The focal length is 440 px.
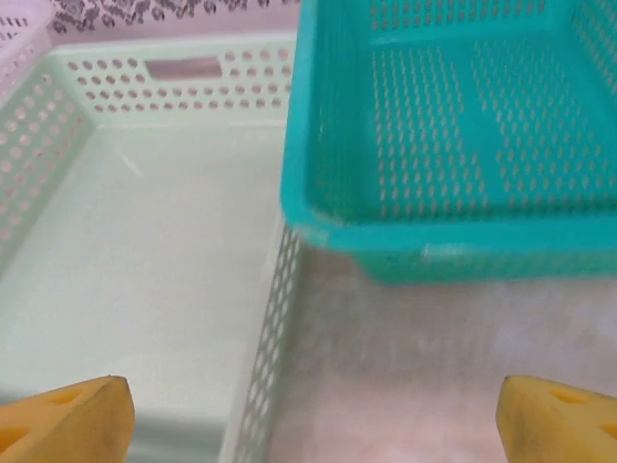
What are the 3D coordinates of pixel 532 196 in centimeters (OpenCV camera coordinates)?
(15.8, -2.5, 30.4)

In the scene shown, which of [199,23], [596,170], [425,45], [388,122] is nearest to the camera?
[596,170]

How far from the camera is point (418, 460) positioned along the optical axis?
22.5 centimetres

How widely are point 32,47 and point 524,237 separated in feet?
1.297

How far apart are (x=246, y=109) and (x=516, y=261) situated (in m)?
0.260

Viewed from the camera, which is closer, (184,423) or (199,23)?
(184,423)

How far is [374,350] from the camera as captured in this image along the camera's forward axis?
263 millimetres

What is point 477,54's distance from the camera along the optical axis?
407 mm

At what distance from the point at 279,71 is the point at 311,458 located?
0.923ft

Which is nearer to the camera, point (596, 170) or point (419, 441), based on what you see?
point (419, 441)

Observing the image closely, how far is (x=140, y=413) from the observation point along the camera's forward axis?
0.261 meters

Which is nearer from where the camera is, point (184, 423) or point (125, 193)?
point (184, 423)

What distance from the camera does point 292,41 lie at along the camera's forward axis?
1.092ft

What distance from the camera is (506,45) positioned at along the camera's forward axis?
1.334 ft

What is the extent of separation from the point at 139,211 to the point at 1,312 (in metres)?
0.122

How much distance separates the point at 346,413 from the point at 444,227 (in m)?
0.127

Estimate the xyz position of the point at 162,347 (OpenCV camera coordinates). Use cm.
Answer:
(-9.5, 7.6, 28.4)

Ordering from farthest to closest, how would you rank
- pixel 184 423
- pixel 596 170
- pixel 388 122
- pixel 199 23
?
pixel 199 23
pixel 388 122
pixel 596 170
pixel 184 423

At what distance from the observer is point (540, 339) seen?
0.251 m

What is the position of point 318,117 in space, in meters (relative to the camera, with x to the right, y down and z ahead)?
(0.006, -0.065, 0.251)

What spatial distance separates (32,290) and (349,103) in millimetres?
281

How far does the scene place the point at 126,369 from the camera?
10.99 inches

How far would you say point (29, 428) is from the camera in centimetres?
7.0
